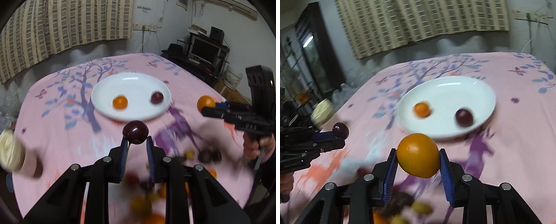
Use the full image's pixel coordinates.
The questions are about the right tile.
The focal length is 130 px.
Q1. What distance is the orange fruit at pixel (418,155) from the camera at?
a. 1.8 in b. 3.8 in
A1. b

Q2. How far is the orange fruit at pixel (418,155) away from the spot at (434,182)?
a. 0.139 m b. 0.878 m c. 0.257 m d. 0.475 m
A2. a

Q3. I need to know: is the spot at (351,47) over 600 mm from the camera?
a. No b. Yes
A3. b

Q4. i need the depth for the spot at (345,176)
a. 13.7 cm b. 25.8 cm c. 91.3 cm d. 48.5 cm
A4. b

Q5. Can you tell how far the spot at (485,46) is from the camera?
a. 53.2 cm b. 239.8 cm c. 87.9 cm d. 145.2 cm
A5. c

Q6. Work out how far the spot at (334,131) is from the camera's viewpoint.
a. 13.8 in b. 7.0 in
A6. b

